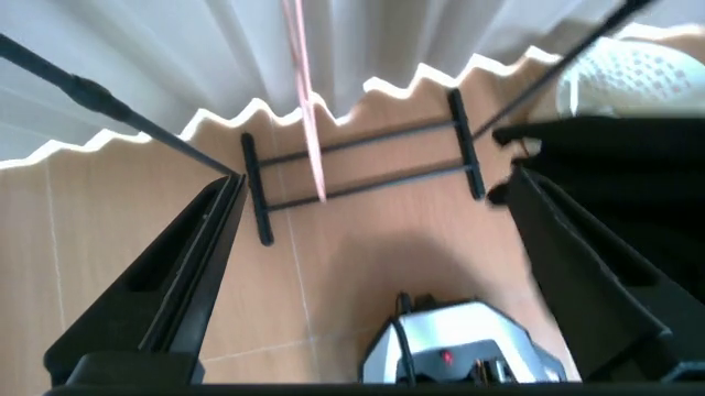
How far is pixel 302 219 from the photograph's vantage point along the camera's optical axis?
4.173ft

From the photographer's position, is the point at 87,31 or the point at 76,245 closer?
the point at 87,31

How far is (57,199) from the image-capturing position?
129.7 cm

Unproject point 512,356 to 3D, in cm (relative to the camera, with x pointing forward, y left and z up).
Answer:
(96.1, -43.1, -42.6)

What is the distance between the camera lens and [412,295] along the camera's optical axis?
4.022 ft

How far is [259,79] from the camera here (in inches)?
40.14

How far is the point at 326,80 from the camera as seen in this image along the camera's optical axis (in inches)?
42.58

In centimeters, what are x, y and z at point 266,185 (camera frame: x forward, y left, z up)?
(129.0, 30.2, 4.5)

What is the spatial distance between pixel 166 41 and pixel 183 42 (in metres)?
0.038

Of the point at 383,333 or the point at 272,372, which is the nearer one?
the point at 383,333

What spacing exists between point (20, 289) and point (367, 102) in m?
1.380

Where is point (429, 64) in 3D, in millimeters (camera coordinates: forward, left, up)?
(1294, -279, 478)

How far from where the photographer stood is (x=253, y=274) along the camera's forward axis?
1.246 metres

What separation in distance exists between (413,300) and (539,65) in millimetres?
979

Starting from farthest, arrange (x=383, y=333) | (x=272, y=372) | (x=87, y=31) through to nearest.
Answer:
(x=272, y=372), (x=383, y=333), (x=87, y=31)

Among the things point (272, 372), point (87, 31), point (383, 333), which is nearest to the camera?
point (87, 31)

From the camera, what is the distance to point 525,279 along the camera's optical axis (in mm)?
1224

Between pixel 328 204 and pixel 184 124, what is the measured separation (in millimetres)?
592

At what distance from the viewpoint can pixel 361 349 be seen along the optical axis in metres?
1.199

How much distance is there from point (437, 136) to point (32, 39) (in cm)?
111.7

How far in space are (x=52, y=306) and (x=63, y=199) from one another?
0.373 m

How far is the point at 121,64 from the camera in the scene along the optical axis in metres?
0.891

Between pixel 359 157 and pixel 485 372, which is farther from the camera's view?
pixel 359 157
